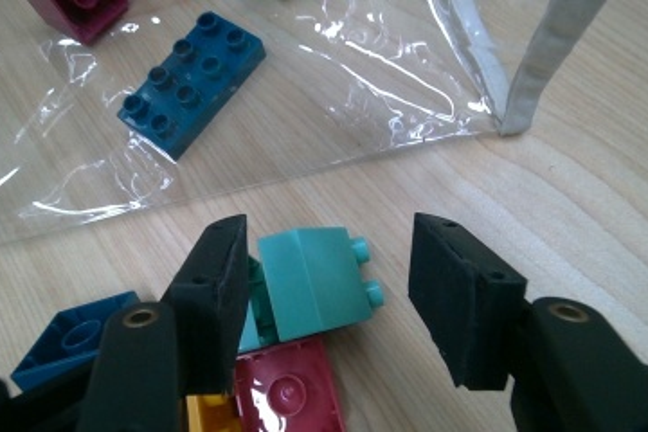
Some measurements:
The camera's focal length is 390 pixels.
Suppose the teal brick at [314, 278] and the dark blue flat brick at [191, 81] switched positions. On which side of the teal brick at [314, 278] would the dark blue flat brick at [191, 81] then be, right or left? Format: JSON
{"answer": "right"}
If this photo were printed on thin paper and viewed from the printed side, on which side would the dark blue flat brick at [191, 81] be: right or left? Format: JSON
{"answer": "left"}
